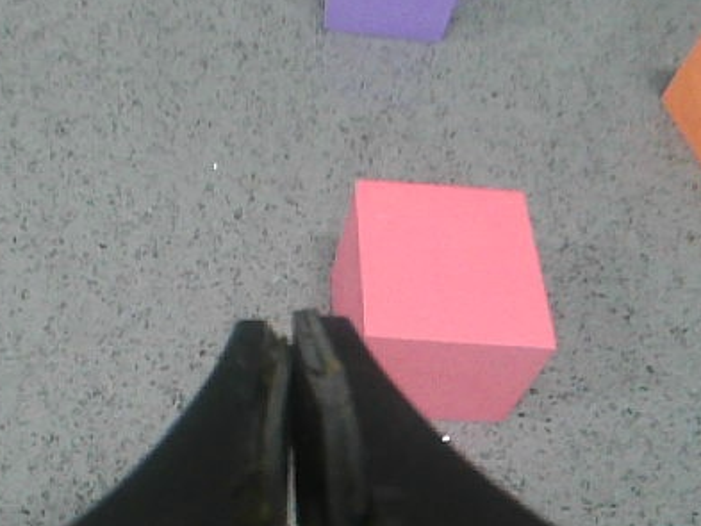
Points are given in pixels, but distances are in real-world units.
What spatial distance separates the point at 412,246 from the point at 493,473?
0.087 meters

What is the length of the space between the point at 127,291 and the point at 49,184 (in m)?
0.061

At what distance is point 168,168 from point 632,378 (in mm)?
202

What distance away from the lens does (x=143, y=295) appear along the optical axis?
331 millimetres

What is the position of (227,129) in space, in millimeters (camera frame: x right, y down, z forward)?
(-54, -59, 381)

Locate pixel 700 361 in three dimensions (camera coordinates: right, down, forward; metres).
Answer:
(0.135, 0.037, 0.357)

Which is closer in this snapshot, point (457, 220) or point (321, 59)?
point (457, 220)

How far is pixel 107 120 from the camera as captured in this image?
1.224 ft

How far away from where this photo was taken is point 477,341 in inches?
10.77

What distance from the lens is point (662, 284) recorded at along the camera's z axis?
1.227ft

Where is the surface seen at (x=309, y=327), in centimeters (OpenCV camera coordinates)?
(-0.6, 0.9, 11.8)

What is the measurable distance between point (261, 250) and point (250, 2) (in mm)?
149

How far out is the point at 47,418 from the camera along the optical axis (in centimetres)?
30.0

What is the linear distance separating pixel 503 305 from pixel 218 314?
0.360 ft

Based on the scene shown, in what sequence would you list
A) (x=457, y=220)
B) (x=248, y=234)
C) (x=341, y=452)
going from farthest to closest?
(x=248, y=234) > (x=457, y=220) > (x=341, y=452)

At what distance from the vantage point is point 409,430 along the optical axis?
0.090 m

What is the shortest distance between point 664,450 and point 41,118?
27.9cm

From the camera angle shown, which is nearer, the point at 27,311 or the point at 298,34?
the point at 27,311

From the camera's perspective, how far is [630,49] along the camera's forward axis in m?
0.453

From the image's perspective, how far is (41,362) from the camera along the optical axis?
0.310 metres

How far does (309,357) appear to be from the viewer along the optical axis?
109mm

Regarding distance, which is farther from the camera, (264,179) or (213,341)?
(264,179)

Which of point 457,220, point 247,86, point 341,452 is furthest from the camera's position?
point 247,86
